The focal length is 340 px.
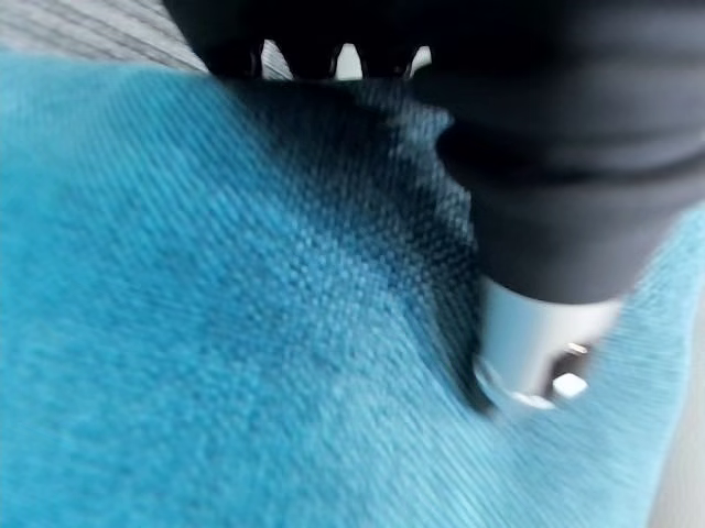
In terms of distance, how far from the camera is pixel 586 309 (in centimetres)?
6.8

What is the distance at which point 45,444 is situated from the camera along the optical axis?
74 mm

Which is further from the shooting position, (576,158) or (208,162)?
(208,162)

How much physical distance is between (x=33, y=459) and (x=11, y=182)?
0.081 m

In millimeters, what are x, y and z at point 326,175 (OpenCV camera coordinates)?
(-10, -32, 102)

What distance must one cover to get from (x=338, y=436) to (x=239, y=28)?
0.118 meters

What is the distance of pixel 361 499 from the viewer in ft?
0.272

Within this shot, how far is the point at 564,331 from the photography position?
0.231ft

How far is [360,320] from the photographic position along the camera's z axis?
0.309 ft

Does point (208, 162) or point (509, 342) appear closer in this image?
point (509, 342)

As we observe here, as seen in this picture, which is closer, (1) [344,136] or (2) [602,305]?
(2) [602,305]

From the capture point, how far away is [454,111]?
61mm

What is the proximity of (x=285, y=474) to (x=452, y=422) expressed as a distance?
0.042 m

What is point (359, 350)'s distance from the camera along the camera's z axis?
0.091m

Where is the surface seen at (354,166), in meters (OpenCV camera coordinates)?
(-0.002, -0.034, 0.101)

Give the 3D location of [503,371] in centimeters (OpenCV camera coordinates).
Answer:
(3.4, 2.1, 8.2)

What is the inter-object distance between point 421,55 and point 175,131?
3.39 inches

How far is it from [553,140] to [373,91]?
7.1 centimetres

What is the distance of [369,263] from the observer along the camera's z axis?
0.325ft

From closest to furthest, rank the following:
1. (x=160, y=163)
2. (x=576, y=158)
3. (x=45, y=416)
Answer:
(x=576, y=158) → (x=45, y=416) → (x=160, y=163)

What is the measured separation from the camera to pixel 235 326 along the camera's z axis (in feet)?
0.286

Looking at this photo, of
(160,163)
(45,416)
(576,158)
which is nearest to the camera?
(576,158)

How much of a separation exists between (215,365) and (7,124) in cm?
11.1
